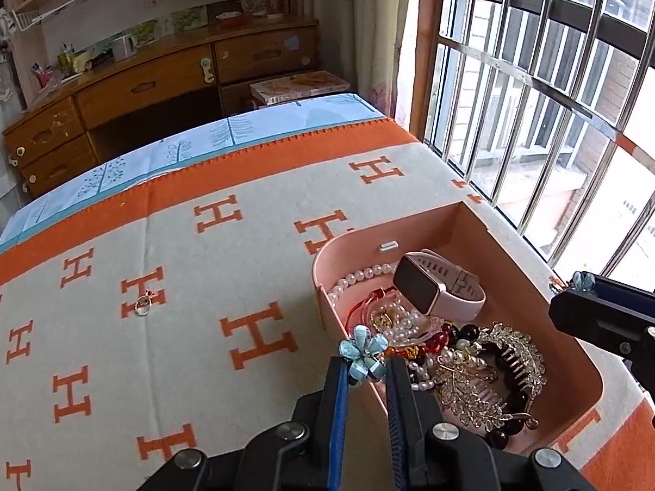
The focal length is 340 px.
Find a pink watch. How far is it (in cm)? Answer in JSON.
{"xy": [438, 283], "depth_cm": 19.7}
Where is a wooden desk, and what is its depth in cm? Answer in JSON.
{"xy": [145, 78], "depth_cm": 73.5}
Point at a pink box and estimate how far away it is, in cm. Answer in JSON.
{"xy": [574, 349], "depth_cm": 17.5}
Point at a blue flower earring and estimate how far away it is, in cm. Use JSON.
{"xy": [361, 353], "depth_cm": 12.6}
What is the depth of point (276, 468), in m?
0.07
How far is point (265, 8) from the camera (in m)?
0.91
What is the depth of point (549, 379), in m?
0.19
